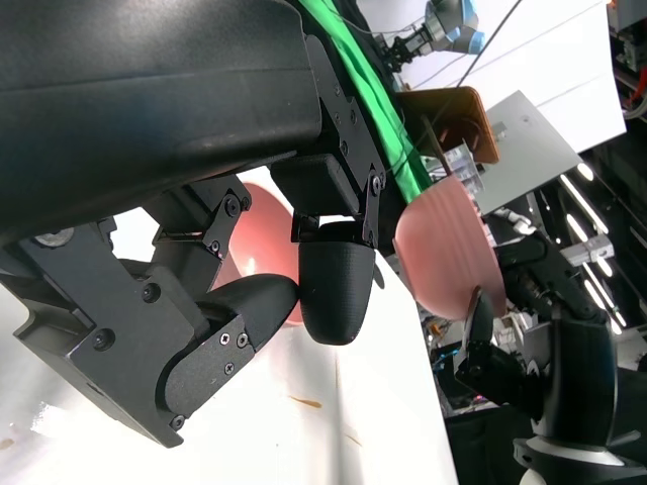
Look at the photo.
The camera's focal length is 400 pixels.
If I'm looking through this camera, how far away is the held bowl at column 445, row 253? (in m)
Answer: It's roughly 0.289 metres from the lens.
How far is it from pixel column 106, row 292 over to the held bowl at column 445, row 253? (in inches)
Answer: Roughly 9.7 inches.
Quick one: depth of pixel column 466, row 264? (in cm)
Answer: Its depth is about 27.9 centimetres.
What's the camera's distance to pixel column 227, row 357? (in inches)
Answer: About 4.3 inches.
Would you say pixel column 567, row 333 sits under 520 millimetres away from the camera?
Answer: yep
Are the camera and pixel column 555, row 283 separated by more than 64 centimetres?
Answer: nope
